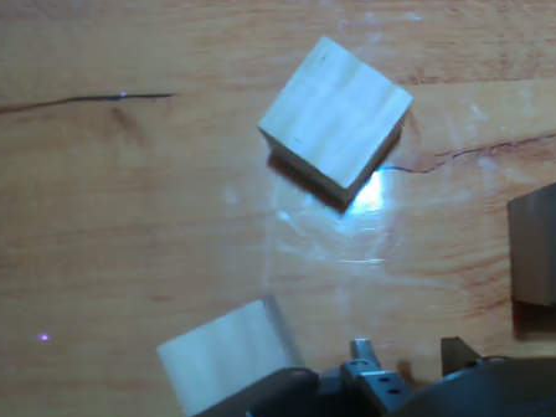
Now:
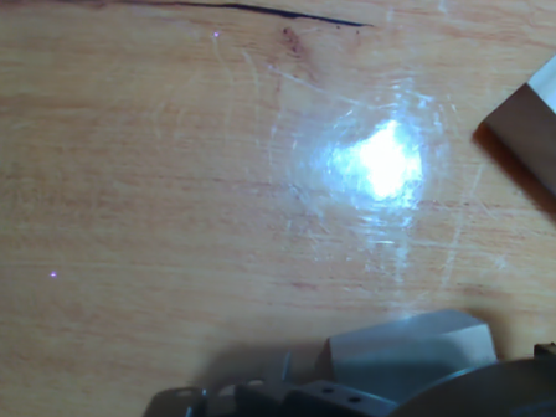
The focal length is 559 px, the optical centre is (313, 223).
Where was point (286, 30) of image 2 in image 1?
[114, 109]
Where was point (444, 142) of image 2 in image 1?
[247, 170]
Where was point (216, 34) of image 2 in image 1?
[64, 122]
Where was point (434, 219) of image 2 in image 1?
[250, 229]
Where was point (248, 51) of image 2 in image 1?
[90, 131]
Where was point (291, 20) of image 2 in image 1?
[116, 101]
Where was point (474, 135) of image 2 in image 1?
[269, 162]
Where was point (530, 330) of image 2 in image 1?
[336, 299]
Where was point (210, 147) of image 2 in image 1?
[73, 208]
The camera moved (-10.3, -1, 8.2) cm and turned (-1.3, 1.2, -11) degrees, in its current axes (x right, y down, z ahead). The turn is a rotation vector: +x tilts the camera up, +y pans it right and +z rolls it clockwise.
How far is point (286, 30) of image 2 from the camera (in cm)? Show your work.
In image 1: (114, 109)
Lens distortion: small
Corrected for the turn = (114, 109) rotated by (1.3, -1.2, 11) degrees = (127, 57)
Shift in x = 127 - 286 = -159 px
Pixels from centre = 127 - 313 = -186 px
Depth = (focal length * move right - pixels from centre * move ahead) / shift = (559 * (-10.3) - (-186) * 8.2) / (-159) = (-5757.7 - (-1525.2)) / (-159) = -4232.5 / (-159) = 26.6 cm
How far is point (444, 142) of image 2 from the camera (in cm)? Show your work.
In image 1: (247, 170)
Lens distortion: small
Corrected for the turn = (247, 170) rotated by (1.3, -1.2, 11) degrees = (248, 144)
Shift in x = 248 - 444 = -196 px
Pixels from centre = 248 - 313 = -65 px
Depth = (focal length * move right - pixels from centre * move ahead) / shift = (559 * (-10.3) - (-65) * 8.2) / (-196) = (-5757.7 - (-533)) / (-196) = -5224.7 / (-196) = 26.7 cm
